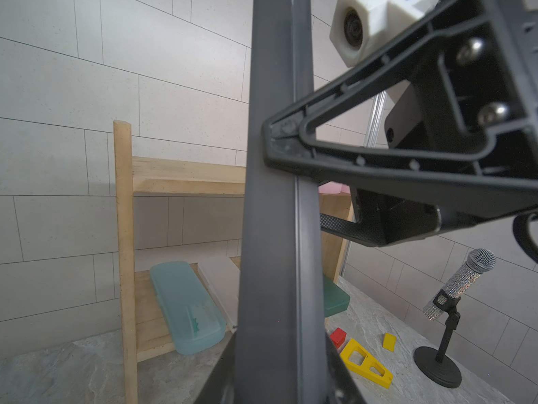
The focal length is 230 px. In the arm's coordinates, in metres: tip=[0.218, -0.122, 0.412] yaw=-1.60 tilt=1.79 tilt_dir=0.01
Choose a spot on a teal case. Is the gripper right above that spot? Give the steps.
Teal case: at (184, 306)
Where the gripper would land: (282, 339)
Gap right in the picture ~ -0.130 m
Gap up in the picture ~ 0.231 m
Picture right, in the arm's axes = (cos(yaw), sin(yaw)) = (cos(-1.60), sin(-1.60)) = (-0.029, -1.000)
Picture up, in the arm's axes = (-sin(yaw), cos(yaw)) = (1.000, -0.029)
Move = gap right * picture right + gap up * picture up = -0.130 * (-0.029, -1.000) + 0.231 * (1.000, -0.029) = (0.235, 0.123) m
New position = tip + move = (0.218, -0.122) + (0.235, 0.123) = (0.453, 0.001) m
Distance to move = sqrt(0.235**2 + 0.123**2) = 0.265 m
Lined up (within 0.02 m)? 0.265 >= 0.02, so no
